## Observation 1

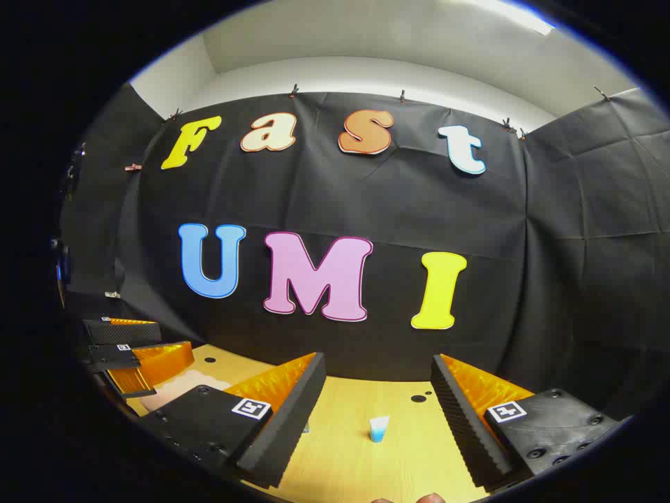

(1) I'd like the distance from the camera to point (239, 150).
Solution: about 0.798 meters
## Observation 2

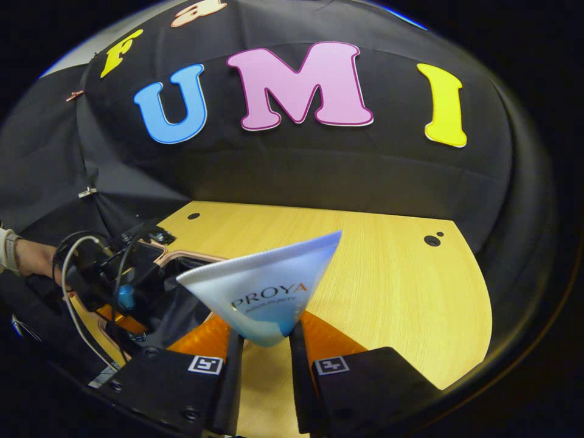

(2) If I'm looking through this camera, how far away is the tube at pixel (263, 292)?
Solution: about 0.077 meters
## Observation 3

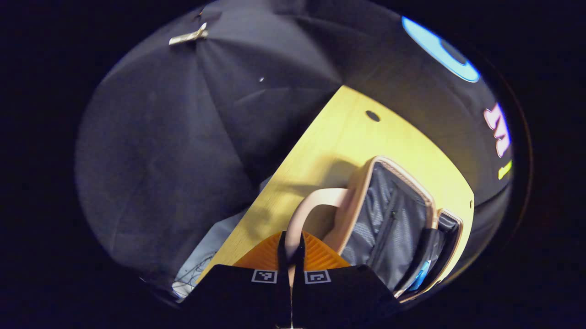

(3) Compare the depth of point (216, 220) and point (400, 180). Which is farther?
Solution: point (216, 220)
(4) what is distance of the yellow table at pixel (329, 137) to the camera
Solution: about 0.314 meters
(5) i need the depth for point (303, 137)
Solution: about 0.302 meters
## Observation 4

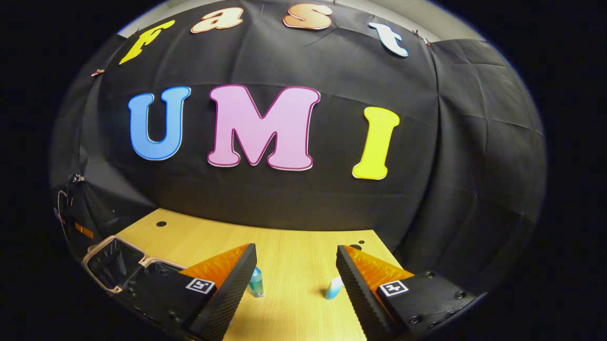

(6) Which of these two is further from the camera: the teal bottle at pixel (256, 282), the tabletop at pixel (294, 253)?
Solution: the tabletop
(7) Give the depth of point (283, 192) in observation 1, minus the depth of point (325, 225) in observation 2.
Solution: 0.174 meters
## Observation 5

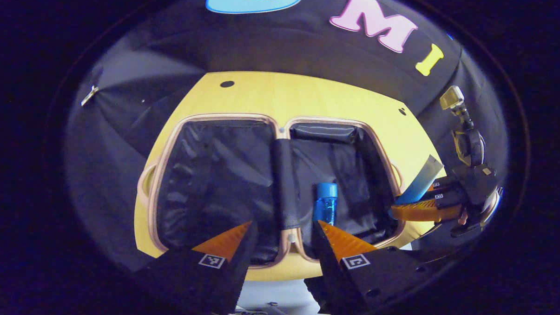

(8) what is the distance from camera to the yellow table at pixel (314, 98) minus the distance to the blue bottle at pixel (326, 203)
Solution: about 0.223 meters
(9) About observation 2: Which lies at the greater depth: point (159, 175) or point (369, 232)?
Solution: point (159, 175)
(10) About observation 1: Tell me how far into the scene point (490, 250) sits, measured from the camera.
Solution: about 0.676 meters
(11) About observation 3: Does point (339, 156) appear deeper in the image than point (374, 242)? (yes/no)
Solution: yes
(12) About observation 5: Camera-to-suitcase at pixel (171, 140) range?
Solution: about 0.252 meters
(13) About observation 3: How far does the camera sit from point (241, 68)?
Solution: about 0.293 meters
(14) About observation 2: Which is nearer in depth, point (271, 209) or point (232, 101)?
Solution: point (232, 101)
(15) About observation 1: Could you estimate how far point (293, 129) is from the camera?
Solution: about 0.804 meters
